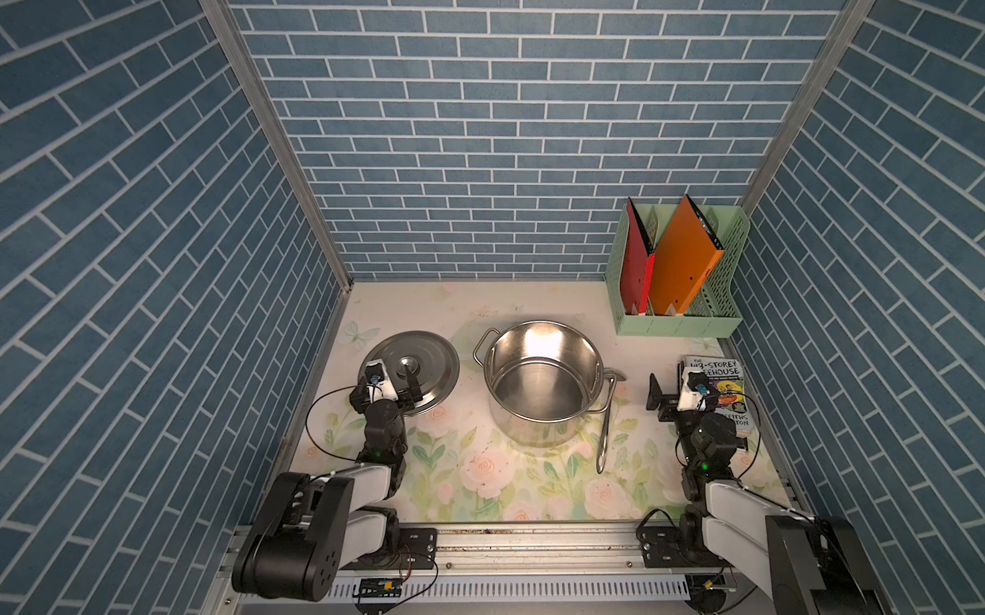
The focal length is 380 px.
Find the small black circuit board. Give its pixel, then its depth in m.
(389, 588), 0.724 m
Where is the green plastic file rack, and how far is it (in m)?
(713, 310), 1.152 m
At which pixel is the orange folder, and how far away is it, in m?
(684, 256), 1.010 m
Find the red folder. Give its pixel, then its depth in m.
(635, 298), 1.028 m
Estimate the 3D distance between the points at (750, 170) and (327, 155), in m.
1.085
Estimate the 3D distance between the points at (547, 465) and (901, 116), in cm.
92.4
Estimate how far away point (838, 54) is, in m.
0.760
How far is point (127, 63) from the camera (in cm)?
54.8
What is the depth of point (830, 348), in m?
0.784
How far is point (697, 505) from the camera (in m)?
0.667
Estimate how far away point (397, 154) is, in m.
0.940
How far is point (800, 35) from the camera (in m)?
0.761
